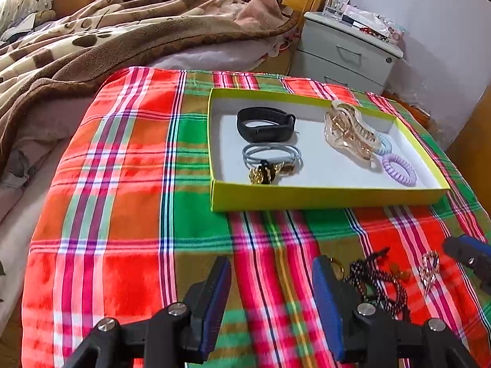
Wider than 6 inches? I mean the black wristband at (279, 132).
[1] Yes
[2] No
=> 2
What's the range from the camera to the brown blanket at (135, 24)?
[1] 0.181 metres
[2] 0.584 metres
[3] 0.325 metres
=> 2
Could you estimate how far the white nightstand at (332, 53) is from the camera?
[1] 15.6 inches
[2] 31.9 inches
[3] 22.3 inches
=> 2
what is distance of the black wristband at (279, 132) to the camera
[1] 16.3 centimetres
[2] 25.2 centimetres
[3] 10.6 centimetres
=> 2
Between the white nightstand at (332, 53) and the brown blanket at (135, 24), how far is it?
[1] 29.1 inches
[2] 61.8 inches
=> 1
